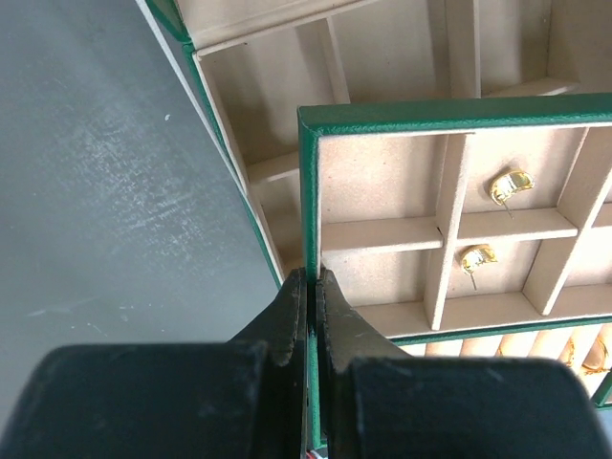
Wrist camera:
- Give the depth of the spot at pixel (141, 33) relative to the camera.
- 8.2 inches.
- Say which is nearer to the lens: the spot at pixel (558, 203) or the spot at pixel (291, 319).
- The spot at pixel (291, 319).
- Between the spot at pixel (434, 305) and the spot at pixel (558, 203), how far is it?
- 2.4 inches.
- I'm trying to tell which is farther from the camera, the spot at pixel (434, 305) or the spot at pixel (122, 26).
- The spot at pixel (122, 26).
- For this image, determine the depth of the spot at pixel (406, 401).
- 1.2 inches.
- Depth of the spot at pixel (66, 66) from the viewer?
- 8.2 inches.
